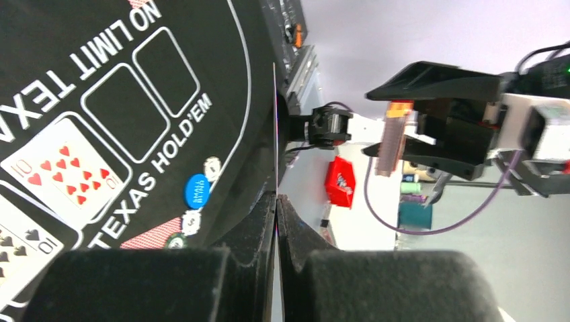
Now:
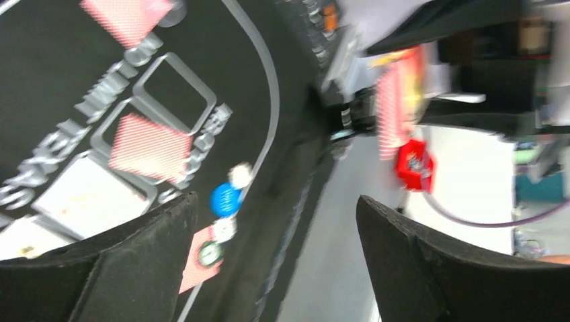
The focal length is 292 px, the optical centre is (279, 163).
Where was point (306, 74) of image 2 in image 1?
[275, 81]
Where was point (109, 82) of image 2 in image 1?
[109, 39]
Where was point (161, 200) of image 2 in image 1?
[141, 181]
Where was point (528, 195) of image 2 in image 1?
[408, 220]
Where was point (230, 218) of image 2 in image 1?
[199, 211]
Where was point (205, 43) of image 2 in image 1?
[201, 26]
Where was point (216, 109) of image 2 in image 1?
[201, 96]
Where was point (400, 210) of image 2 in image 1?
[325, 221]
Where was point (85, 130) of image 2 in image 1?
[73, 87]
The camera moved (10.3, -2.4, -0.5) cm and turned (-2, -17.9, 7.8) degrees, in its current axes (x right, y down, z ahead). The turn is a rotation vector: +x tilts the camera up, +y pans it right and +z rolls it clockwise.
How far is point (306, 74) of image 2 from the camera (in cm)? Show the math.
In image 1: (275, 81)
Lens distortion: small
Corrected for the turn = (275, 81) rotated by (2, 17.9, -7.8) degrees = (356, 61)
Disparity in x = 356 - 306 = 50 px
Pixels from centre = 356 - 279 = 77 px
Depth = (focal length * move right - pixels from centre * move ahead) / disparity = (292 * 10.3 - 77 * (-0.5)) / 50 = (3007.6 - (-38.5)) / 50 = 3046.1 / 50 = 60.9 cm
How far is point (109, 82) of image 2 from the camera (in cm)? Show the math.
In image 1: (109, 39)
Lens distortion: small
Corrected for the turn = (109, 39) rotated by (2, 17.9, -7.8) degrees = (200, 59)
Disparity in x = 200 - 109 = 91 px
Pixels from centre = 200 - 279 = -79 px
Depth = (focal length * move right - pixels from centre * move ahead) / disparity = (292 * 10.3 - (-79) * (-0.5)) / 91 = (3007.6 - 39.5) / 91 = 2968.1 / 91 = 32.6 cm
